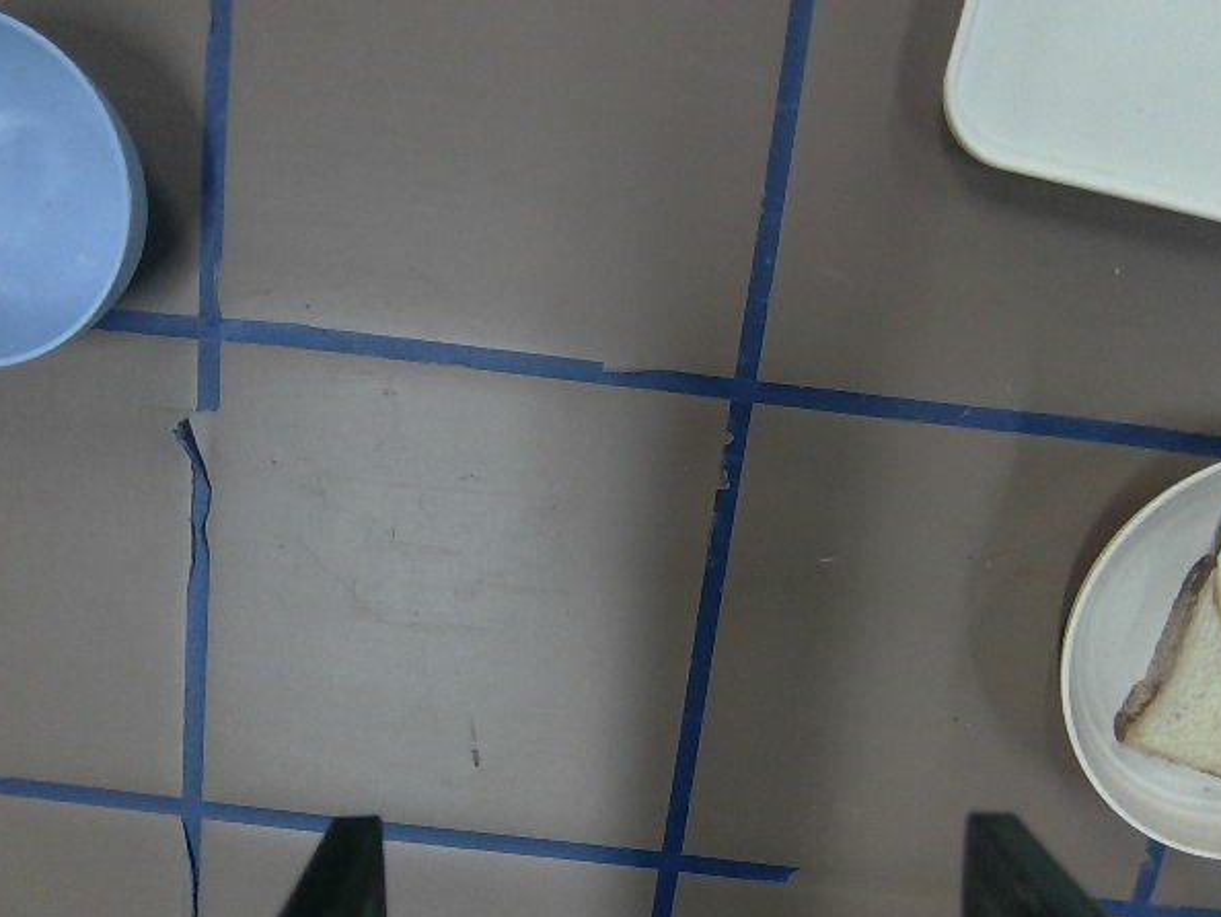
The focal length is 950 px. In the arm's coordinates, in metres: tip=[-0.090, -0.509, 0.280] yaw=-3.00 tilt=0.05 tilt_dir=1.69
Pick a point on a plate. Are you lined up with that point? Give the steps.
Plate: pixel (1191, 811)
Where the gripper would land: (622, 520)
Error right in the picture ≈ 0.272 m
Error up in the picture ≈ -0.146 m
Picture right, in the arm's axes = (cos(yaw), sin(yaw)) = (cos(-3.00), sin(-3.00)) = (-0.990, -0.141)
Picture up, in the arm's axes = (-sin(yaw), cos(yaw)) = (0.141, -0.990)
Move = error right × picture right + error up × picture up = 0.272 × (-0.990, -0.141) + (-0.146) × (0.141, -0.990) = (-0.290, 0.106) m
Target = tip + move = (-0.090, -0.509) + (-0.290, 0.106) = (-0.380, -0.403) m
Distance to move = √((-0.290)² + 0.106²) = 0.309 m
Lined up (within 0.02 m)? 0.309 ≥ 0.02, so no
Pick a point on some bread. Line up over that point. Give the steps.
Bread: pixel (1182, 714)
Where the gripper would land: (622, 520)
Error right in the picture ≈ 0.258 m
Error up in the picture ≈ -0.092 m
Picture right, in the arm's axes = (cos(yaw), sin(yaw)) = (cos(-3.00), sin(-3.00)) = (-0.990, -0.141)
Picture up, in the arm's axes = (-sin(yaw), cos(yaw)) = (0.141, -0.990)
Move = error right × picture right + error up × picture up = 0.258 × (-0.990, -0.141) + (-0.092) × (0.141, -0.990) = (-0.268, 0.055) m
Target = tip + move = (-0.090, -0.509) + (-0.268, 0.055) = (-0.358, -0.454) m
Distance to move = √((-0.268)² + 0.055²) = 0.274 m
Lined up to begin with (within 0.02 m)? 0.274 ≥ 0.02, so no
